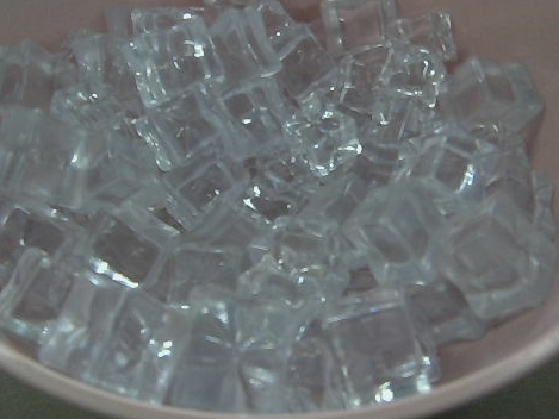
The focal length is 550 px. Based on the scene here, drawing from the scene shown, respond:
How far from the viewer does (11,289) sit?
4.76 inches

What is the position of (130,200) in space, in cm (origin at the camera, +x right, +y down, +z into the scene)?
(-4.4, -0.3, 16.4)

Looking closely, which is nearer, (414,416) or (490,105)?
(414,416)

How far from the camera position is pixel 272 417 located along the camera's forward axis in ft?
0.304

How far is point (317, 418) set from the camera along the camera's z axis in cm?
9.3

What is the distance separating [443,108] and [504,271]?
66mm

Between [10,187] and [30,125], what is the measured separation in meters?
0.020

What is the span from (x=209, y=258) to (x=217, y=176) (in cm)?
3.3

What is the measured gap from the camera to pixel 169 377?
116mm

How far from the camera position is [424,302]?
0.146 metres

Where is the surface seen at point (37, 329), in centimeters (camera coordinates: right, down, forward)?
(-5.0, 2.5, 11.3)

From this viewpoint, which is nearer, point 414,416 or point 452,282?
point 414,416

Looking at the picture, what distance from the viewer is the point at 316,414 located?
0.308 feet

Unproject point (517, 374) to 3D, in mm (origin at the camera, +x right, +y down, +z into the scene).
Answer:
(40, 28, 97)

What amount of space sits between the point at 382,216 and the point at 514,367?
66mm

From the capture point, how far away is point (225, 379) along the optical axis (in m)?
0.120

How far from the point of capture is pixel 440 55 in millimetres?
193

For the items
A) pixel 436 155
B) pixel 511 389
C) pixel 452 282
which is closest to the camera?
pixel 452 282

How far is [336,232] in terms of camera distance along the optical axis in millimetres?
158

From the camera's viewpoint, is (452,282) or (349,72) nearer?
(452,282)

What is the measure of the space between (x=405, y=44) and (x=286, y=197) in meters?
0.070

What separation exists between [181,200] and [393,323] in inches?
2.91

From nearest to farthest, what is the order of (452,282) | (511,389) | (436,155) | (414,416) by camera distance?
(414,416) → (452,282) → (436,155) → (511,389)
